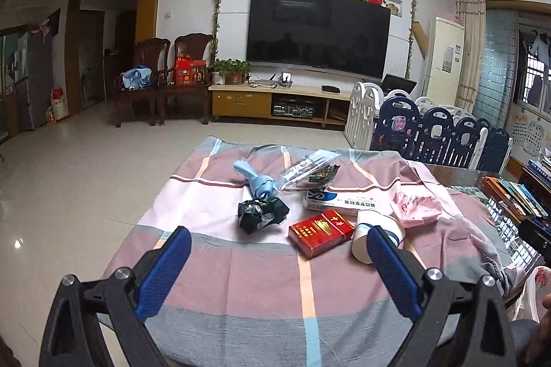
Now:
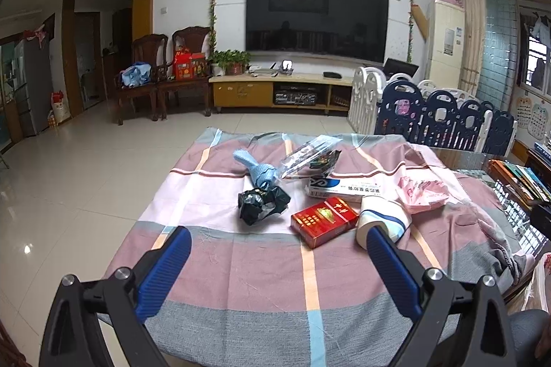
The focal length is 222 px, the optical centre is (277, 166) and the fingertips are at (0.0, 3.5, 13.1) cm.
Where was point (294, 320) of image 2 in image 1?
[291, 327]
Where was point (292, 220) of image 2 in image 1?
[290, 230]
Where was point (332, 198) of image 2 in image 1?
[329, 210]
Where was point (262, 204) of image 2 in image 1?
[262, 214]
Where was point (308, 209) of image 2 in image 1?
[306, 221]
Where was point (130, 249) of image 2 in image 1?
[130, 251]
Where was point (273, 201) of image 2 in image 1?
[272, 212]
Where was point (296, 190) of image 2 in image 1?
[294, 202]
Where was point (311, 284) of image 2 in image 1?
[308, 293]
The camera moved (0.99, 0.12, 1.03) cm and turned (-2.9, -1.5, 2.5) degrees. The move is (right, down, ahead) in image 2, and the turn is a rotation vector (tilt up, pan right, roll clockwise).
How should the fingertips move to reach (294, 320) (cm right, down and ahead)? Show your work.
Same point in image 1: (291, 327)
Lens distortion: too large to triangulate
Depth ≈ 19.5 cm
Right of the camera ≈ 1.7 cm
Down from the camera ≈ 16.5 cm
From the fingertips = (right, down, depth) − fingertips = (1.7, 16.5, 19.5) − (0.0, 3.5, 13.1) = (1.7, 13.0, 6.4) cm
Between the fingers? no
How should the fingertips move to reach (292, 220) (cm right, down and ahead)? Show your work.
Same point in image 1: (290, 230)
Lens distortion: small
Without the rotation = (290, 230) rotated by (2.9, 1.5, -2.5) degrees = (298, 217)
Shift in x = 298 − 292 = 6 px, too small to triangulate
Depth ≈ 31.4 cm
Right of the camera = (x − centre x) × depth / focal length = (292 − 277) × 31.4 / 222 = 2.1 cm
Down from the camera = (y − centre y) × depth / focal length = (220 − 166) × 31.4 / 222 = 7.6 cm
From the fingertips = (right, down, depth) − fingertips = (2.1, 7.6, 31.4) − (0.0, 3.5, 13.1) = (2.1, 4.1, 18.3) cm
Between the fingers? no
